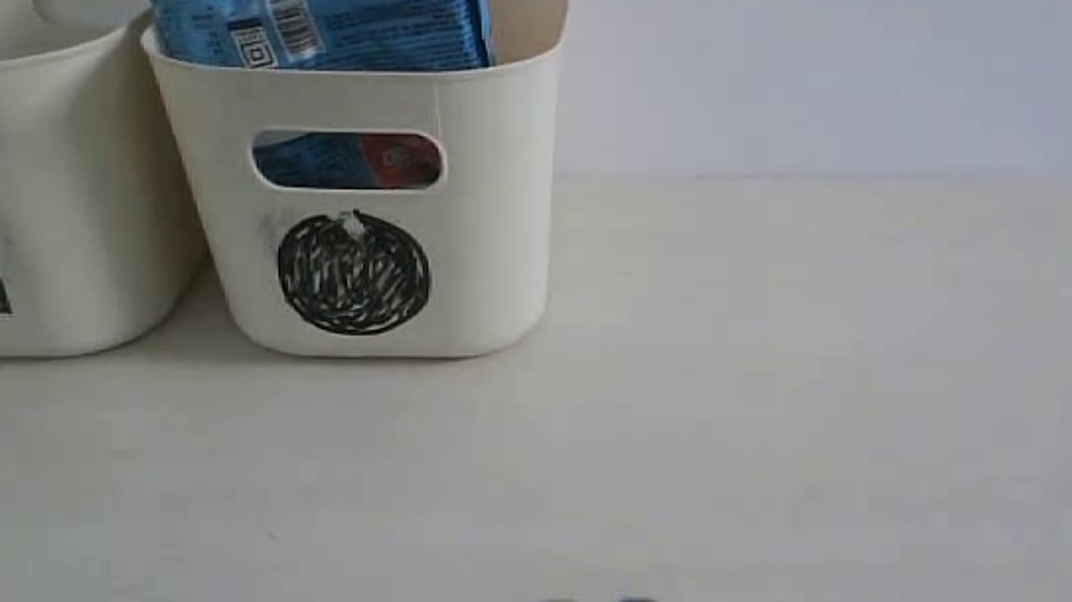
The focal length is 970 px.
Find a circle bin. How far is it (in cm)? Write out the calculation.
Pixel: (451, 287)
Edges: (201, 210), (554, 154)
Size in the image = sqrt((554 - 201)^2 + (210 - 154)^2) = 357 px
Real size ≈ 15.6 cm
Distance from the camera = focal length * real size / size in the image = 970 * 15.6 / 357 = 42.4 cm
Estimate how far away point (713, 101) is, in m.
0.63
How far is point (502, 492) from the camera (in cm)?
39.7
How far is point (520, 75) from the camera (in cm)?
39.4
